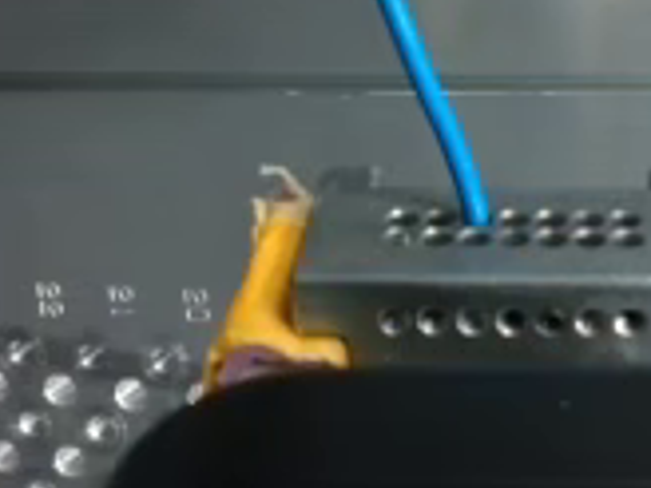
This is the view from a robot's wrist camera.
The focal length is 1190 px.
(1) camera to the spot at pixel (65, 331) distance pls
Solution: about 32cm
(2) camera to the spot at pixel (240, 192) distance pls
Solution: about 29cm
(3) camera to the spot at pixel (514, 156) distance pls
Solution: about 26cm
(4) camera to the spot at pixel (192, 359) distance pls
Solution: about 31cm
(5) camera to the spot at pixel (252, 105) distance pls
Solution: about 28cm
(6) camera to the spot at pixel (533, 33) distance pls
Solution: about 25cm
